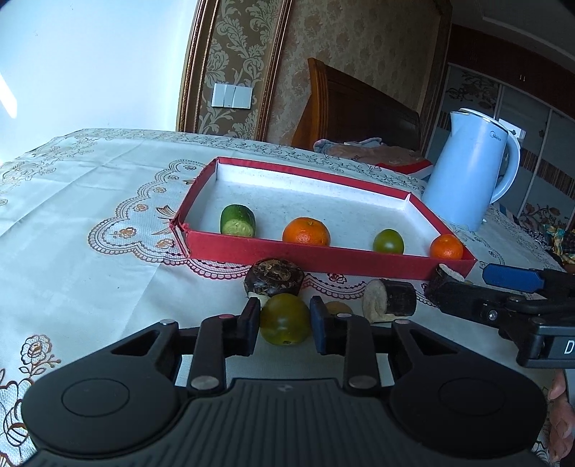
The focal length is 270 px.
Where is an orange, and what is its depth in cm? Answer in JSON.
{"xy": [308, 231], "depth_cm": 23.8}
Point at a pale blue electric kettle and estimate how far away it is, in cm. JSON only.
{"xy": [460, 192], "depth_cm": 43.7}
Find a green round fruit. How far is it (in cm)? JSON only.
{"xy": [284, 317], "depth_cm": 14.2}
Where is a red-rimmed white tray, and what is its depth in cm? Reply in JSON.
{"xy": [354, 209], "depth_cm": 37.6}
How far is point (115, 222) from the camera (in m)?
0.239
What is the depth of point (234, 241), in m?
0.207
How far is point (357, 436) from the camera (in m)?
0.042
